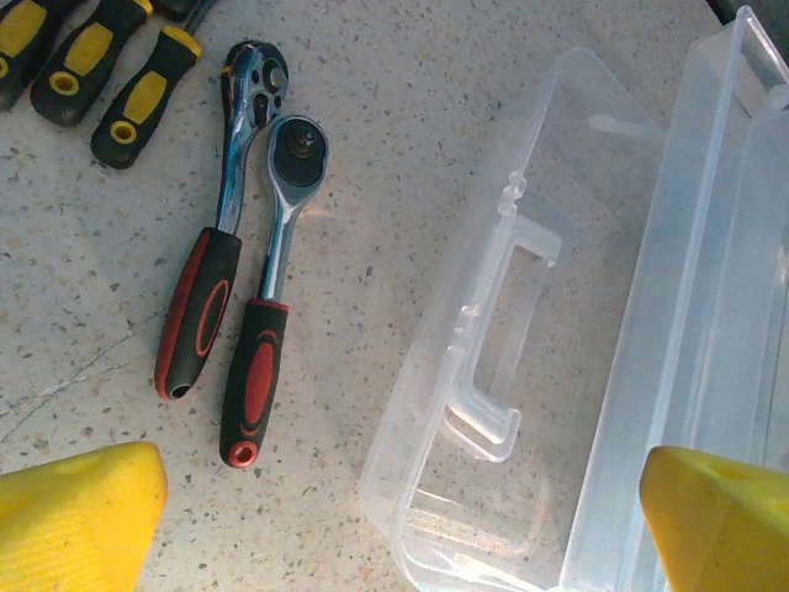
Which way does the screwdrivers at (86, 56) travel if it's shoved outward, away from the photo's middle, right or left?
left
After a vertical flip of this frame, where would the case at (555, 345) appear: right or left?
right
Which edge of the photo, right or left, is the screwdrivers at (86, 56) farther from?
right
